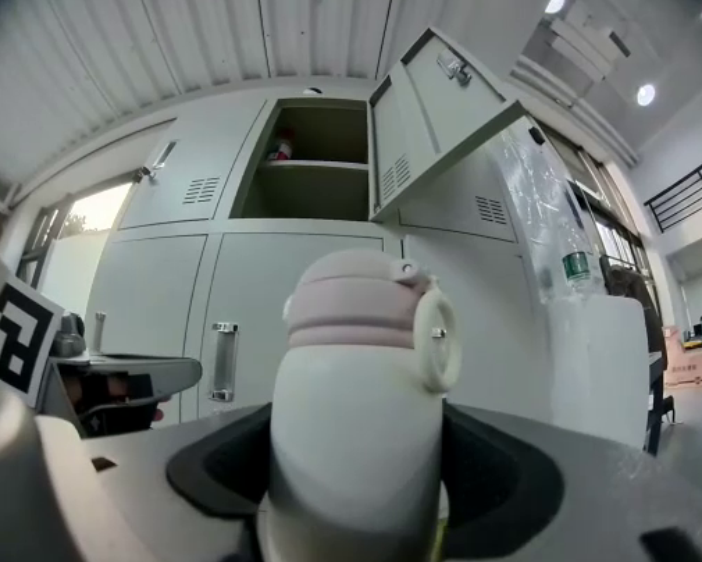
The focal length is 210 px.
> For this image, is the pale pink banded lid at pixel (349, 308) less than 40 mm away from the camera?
no
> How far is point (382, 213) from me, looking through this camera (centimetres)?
Point (382, 213) sits about 32.5 cm away.
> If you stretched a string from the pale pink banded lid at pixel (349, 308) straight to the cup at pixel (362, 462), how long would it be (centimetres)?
Estimated: 4.7 cm.
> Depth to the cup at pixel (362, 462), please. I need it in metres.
The camera is 0.047 m from the cup at pixel (362, 462).
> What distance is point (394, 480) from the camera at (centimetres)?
Estimated at 4.6 cm.
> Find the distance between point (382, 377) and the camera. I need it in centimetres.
Depth: 5.5 cm.
